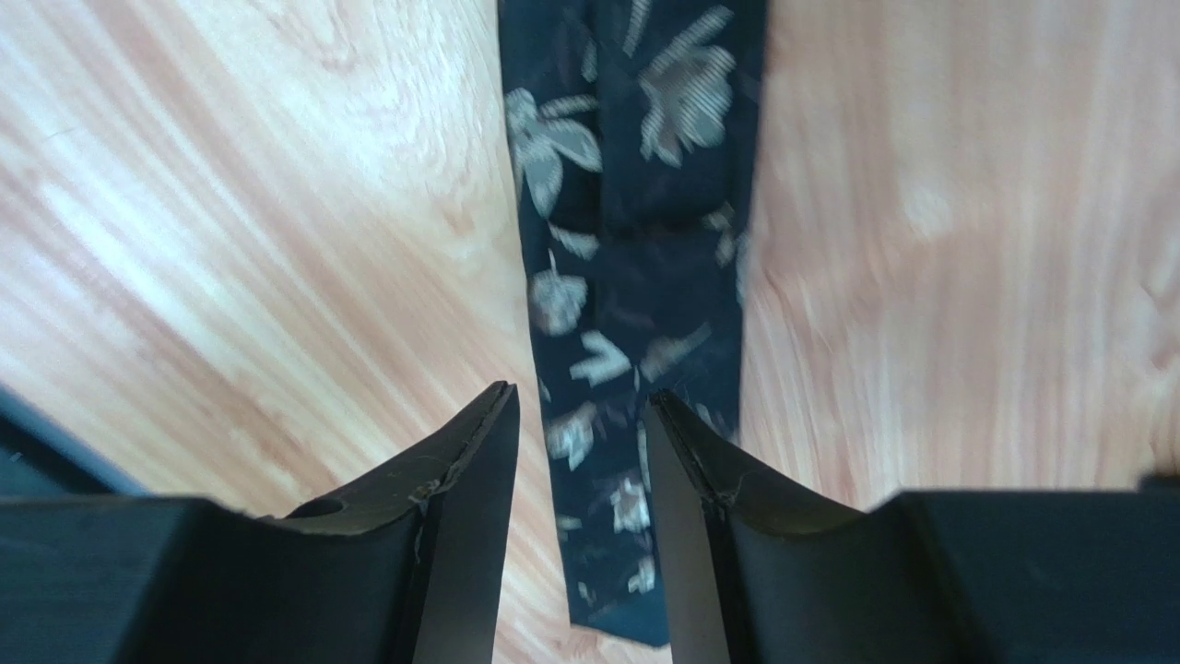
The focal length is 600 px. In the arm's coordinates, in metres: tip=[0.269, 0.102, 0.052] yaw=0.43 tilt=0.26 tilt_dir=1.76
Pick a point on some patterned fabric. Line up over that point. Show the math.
Patterned fabric: pixel (632, 72)
Spot straight below the gripper: (573, 314)
Error right in the image ≈ 0.015 m
Error up in the image ≈ 0.069 m
Image right, in the arm's axes = (cos(yaw), sin(yaw)) = (cos(0.43), sin(0.43)) = (0.909, 0.417)
Image up, in the arm's axes = (-sin(yaw), cos(yaw)) = (-0.417, 0.909)
Move = error right · image right + error up · image up = 0.015 · (0.909, 0.417) + 0.069 · (-0.417, 0.909) = (-0.015, 0.069) m
Target = tip + move = (0.269, 0.102) + (-0.015, 0.069) = (0.254, 0.171) m
Distance to move = √((-0.015)² + 0.069²) = 0.071 m
Lined up before the move (within 0.02 m)? 0.071 ≥ 0.02, so no
